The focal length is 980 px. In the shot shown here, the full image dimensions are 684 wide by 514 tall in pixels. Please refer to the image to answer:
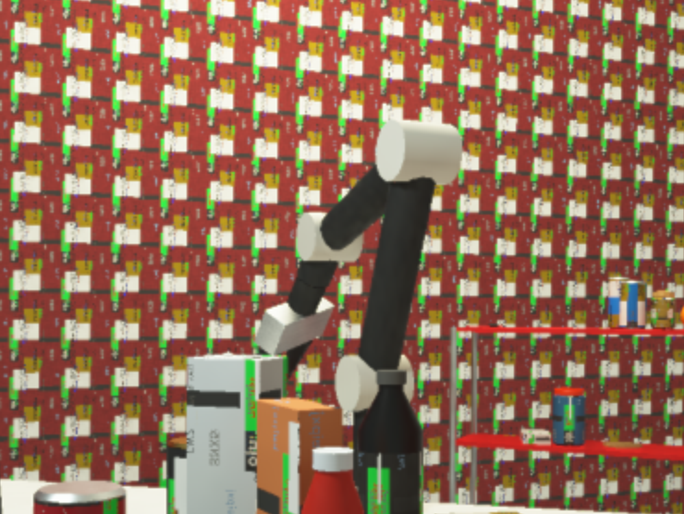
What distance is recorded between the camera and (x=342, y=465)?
27.79 inches

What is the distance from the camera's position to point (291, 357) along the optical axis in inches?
60.65

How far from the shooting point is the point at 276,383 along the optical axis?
36.31 inches

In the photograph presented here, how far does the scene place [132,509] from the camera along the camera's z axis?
1218mm

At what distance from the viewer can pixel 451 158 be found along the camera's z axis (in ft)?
3.629

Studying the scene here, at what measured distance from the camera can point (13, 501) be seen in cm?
126.4

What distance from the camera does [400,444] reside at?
3.030 feet

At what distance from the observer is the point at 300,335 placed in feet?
4.822
